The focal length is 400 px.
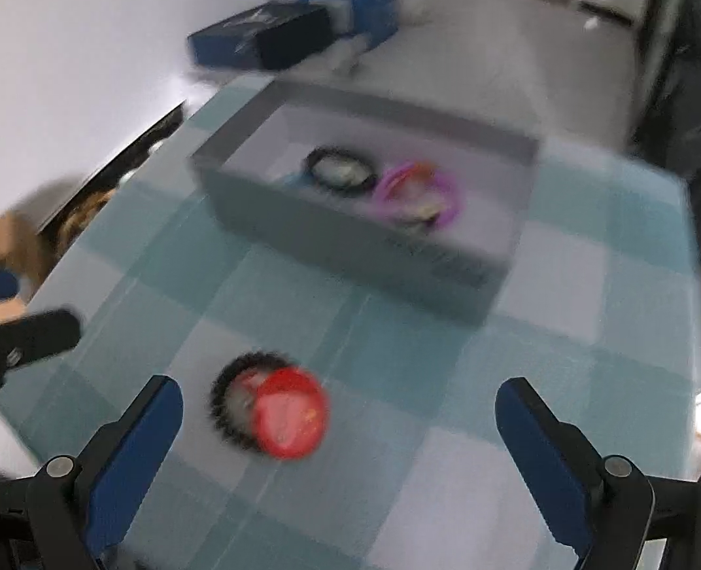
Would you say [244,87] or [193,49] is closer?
[244,87]

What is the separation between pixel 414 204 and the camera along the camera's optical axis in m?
0.25

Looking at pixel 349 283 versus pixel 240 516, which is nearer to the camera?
pixel 240 516

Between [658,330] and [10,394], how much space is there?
0.42 m

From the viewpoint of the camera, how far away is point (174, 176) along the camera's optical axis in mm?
292

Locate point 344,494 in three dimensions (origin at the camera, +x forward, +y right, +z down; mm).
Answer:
(170, -2, 97)

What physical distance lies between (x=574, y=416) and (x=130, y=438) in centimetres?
19.5

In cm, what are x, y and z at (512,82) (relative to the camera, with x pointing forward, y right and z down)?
(109.8, 52.5, -64.1)

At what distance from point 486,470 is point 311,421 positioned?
0.09 m

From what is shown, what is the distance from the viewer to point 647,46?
119.4cm

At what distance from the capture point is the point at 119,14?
0.69 m

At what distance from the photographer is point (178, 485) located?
0.17m

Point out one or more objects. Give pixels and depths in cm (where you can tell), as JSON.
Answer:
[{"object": "black beaded bracelet", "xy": [226, 392]}, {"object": "open grey box", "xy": [363, 245], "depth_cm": 19.3}, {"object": "red bangle", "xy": [291, 418]}]

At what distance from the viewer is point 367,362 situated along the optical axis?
20.5 cm

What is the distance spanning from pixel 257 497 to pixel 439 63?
4.401 ft

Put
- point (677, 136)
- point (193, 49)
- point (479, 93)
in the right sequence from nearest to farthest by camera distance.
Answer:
1. point (677, 136)
2. point (193, 49)
3. point (479, 93)

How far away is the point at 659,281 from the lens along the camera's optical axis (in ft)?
0.69

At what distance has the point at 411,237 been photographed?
17.1 cm
